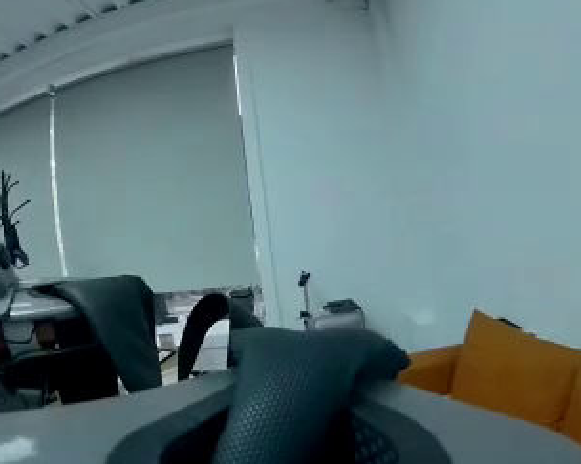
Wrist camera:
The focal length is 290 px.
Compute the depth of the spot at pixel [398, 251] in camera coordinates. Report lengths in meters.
approx. 1.961m
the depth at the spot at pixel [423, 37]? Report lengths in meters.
approx. 1.356m
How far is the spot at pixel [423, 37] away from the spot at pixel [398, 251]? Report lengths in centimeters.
approx. 137.0cm
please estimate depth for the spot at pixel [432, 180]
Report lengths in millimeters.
approx. 1574mm
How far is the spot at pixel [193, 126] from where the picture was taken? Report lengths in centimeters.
approx. 212.9cm
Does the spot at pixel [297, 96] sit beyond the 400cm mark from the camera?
no
